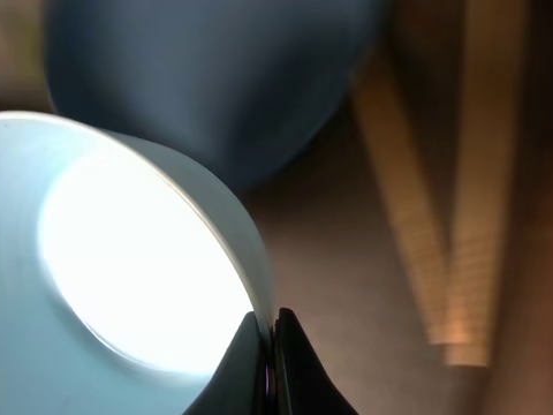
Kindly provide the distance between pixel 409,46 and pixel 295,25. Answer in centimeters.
Around 6.9 centimeters
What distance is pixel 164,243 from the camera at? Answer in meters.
Around 0.131 meters
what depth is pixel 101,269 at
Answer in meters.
Around 0.139 meters
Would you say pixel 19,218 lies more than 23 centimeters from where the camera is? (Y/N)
N
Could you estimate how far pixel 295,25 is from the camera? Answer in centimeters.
Around 22.9 centimeters
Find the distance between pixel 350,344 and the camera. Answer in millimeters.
Around 226 millimeters
